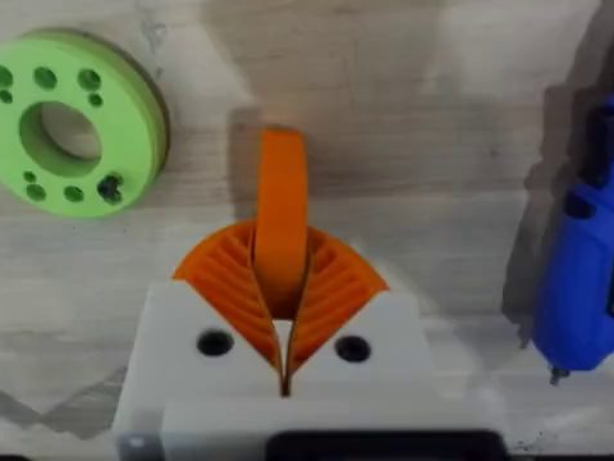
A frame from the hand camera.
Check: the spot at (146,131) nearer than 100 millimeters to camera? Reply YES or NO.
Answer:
NO
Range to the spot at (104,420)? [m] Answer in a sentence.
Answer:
The spot at (104,420) has a depth from the camera of 0.361 meters.
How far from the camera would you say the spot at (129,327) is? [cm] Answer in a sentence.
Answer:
The z-distance from the camera to the spot at (129,327) is 30.3 centimeters.
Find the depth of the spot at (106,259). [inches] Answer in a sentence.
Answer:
Measured from the camera, the spot at (106,259) is 10.7 inches away.
